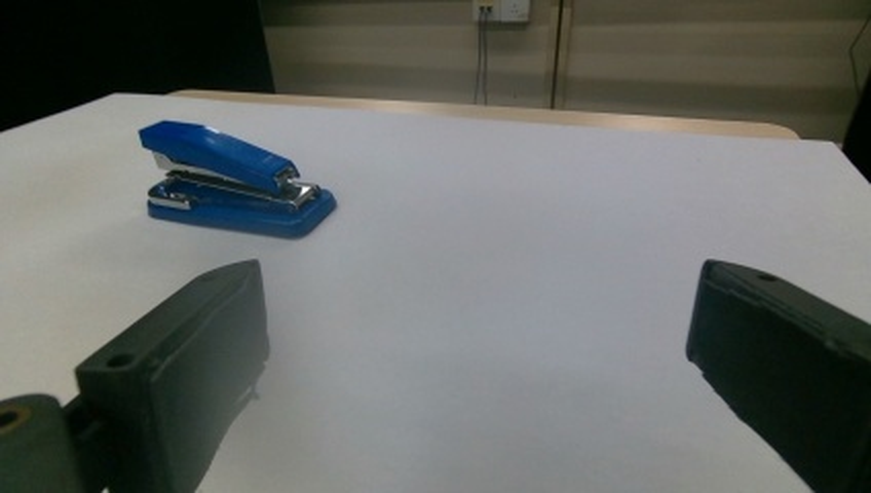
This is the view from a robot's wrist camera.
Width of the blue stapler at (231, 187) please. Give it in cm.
about 5.8 centimetres
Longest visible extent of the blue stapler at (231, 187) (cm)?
about 12.1 centimetres
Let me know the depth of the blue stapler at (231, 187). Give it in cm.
about 29.2 centimetres
